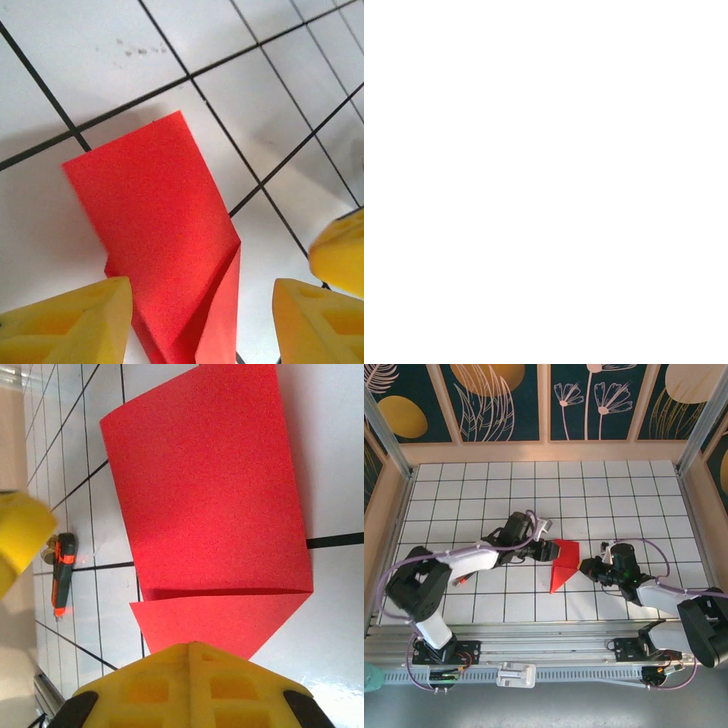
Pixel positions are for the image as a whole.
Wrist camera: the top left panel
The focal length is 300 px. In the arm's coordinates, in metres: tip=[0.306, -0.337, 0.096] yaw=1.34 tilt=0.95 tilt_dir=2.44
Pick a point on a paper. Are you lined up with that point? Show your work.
Paper: pixel (161, 227)
Going straight down, the gripper lands at: (135, 292)
Gap right in the image ≈ 0.012 m
Gap up in the image ≈ 0.032 m
Image right, in the arm's axes = (cos(yaw), sin(yaw)) = (cos(1.34), sin(1.34)) = (0.229, 0.973)
Image up, in the arm's axes = (-sin(yaw), cos(yaw)) = (-0.973, 0.229)
Move = gap right × image right + gap up × image up = 0.012 × (0.229, 0.973) + 0.032 × (-0.973, 0.229) = (-0.028, 0.019) m
Goal = tip + move = (0.306, -0.337) + (-0.028, 0.019) = (0.278, -0.318) m
Distance to move = √((-0.028)² + 0.019²) = 0.034 m
Lined up (within 0.02 m)? 0.034 ≥ 0.02, so no
